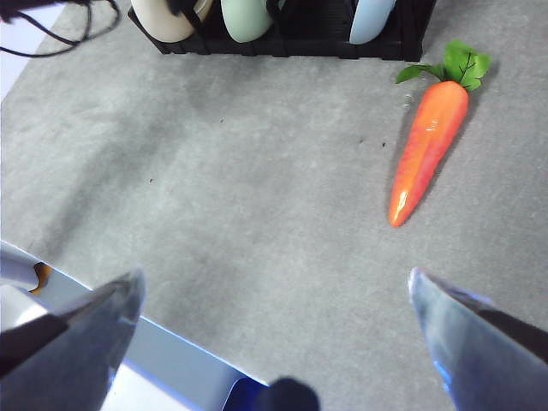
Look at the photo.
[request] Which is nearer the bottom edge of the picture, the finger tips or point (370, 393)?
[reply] Point (370, 393) is closer to the bottom edge than the finger tips.
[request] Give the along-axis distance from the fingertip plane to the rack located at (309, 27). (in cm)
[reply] Approximately 42.0 centimetres.
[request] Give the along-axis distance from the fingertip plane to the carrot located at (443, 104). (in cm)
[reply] Approximately 23.8 centimetres.
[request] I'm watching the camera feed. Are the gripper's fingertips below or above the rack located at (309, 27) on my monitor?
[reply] In the image, the gripper's fingertips are below the rack located at (309, 27).
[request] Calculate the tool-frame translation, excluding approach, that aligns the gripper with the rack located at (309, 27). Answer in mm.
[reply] The sideways and vertical offset from the gripper's axis to the rack located at (309, 27) is 37 millimetres to the right and 103 millimetres up.
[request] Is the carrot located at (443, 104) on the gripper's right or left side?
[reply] Right, as far as I can tell.
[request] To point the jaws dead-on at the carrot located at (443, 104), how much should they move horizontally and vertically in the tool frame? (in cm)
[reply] Move the gripper 14.6 centimetres to the right and 3.0 centimetres up.
